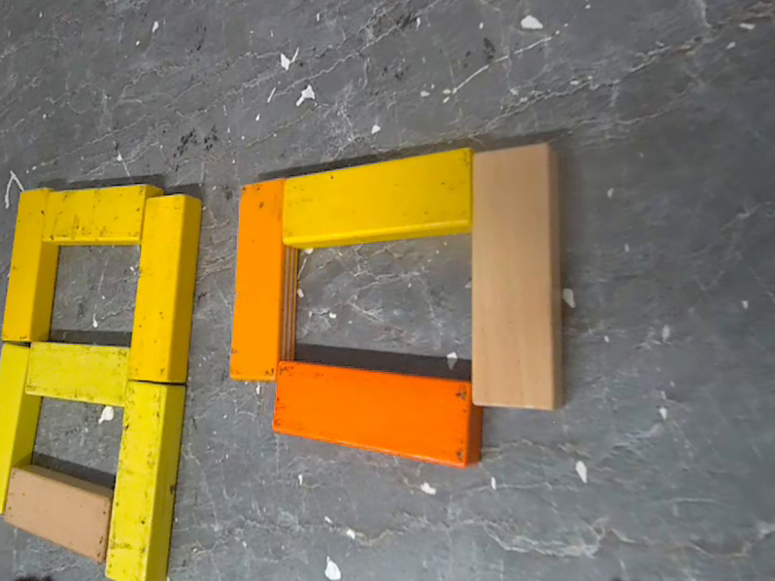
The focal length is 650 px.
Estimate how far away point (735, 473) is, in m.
0.203
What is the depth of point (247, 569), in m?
0.296
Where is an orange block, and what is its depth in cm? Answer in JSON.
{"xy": [393, 414], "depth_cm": 25.6}
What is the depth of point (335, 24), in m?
0.322
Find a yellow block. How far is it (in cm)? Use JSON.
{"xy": [387, 199], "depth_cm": 27.4}
